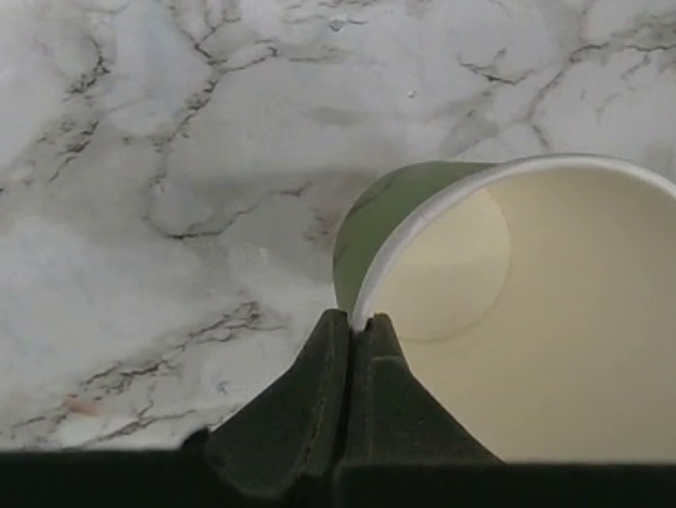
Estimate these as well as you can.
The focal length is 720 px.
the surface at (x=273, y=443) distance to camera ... 8.3cm
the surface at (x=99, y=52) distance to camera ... 23.1cm
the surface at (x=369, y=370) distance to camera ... 10.9cm
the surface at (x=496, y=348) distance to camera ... 21.7cm
